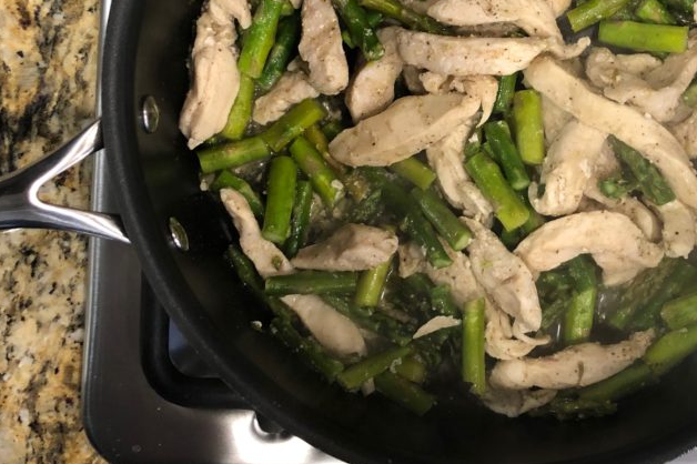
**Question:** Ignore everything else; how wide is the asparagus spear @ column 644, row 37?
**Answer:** 1.2cm.

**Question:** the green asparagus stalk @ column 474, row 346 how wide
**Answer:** 1.0cm.

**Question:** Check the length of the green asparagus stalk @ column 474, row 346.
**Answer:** 4.1cm.

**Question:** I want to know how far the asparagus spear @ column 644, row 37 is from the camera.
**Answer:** 51.0cm.

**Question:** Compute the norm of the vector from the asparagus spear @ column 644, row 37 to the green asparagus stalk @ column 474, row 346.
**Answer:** 16.0cm.

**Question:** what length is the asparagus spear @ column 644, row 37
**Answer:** 4.1cm.

